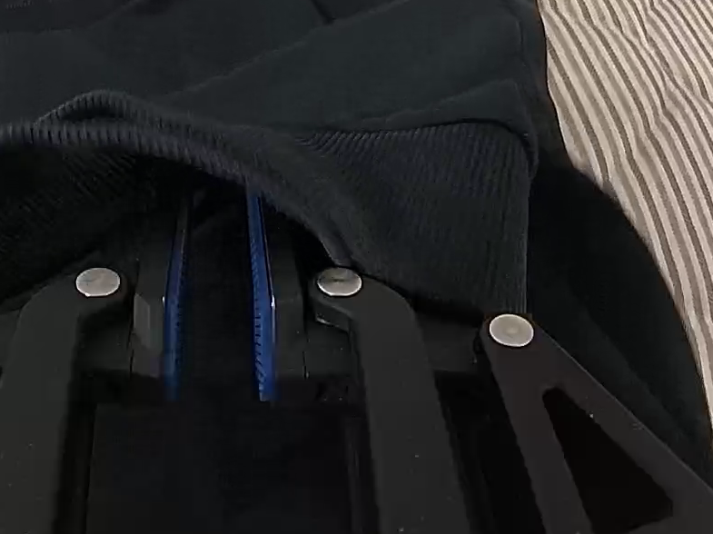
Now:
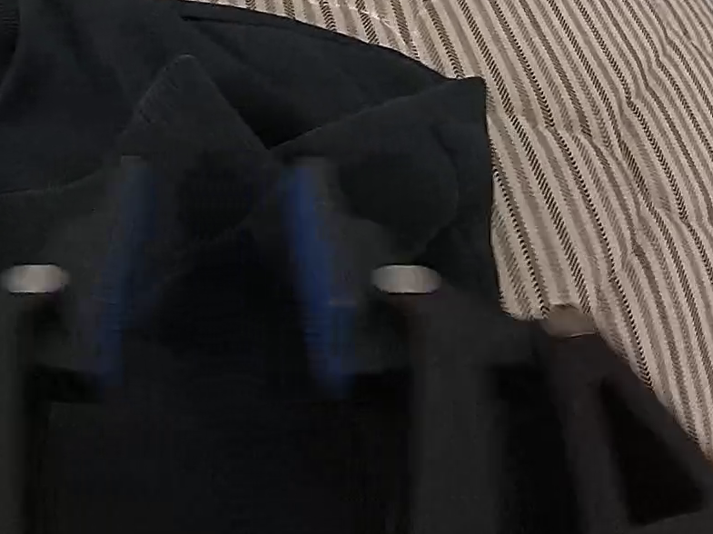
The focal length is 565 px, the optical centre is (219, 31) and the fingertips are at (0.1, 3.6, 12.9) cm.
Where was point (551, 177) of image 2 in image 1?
[591, 53]
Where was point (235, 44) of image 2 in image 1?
out of view
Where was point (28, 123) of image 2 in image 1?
[173, 12]
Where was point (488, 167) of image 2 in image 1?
[539, 34]
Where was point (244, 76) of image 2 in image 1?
out of view
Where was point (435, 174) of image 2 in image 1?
[497, 24]
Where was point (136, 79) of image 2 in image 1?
out of view
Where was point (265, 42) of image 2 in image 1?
out of view
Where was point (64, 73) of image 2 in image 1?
out of view
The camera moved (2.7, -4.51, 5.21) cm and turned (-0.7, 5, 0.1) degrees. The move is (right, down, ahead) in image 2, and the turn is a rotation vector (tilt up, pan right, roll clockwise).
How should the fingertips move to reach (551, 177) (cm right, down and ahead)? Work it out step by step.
Match in image 1: (591, 53)
Lens distortion: too large to triangulate
Estimated depth ≈ 17.3 cm
Right of the camera ≈ 12.0 cm
Down from the camera ≈ 5.3 cm
From the fingertips = (right, down, depth) - fingertips = (12.0, 5.3, 17.3) - (0.1, 3.6, 12.9) = (11.9, 1.7, 4.4) cm
Would closing now pinch that exact spot? no
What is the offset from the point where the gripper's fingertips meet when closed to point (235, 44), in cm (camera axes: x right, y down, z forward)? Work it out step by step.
Match in image 1: out of view, so can't triangulate
Estimated depth ≈ 20.7 cm
Right of the camera = (x - centre x) × depth / focal length = (235 - 219) × 20.7 / 565 = 0.6 cm
Down from the camera = (y - centre y) × depth / focal length = (44 - 31) × 20.7 / 565 = 0.5 cm
From the fingertips = (right, down, depth) - fingertips = (0.6, 0.5, 20.7) - (0.1, 3.6, 12.9) = (0.5, -3.1, 7.8) cm
Would closing now pinch that exact spot? no
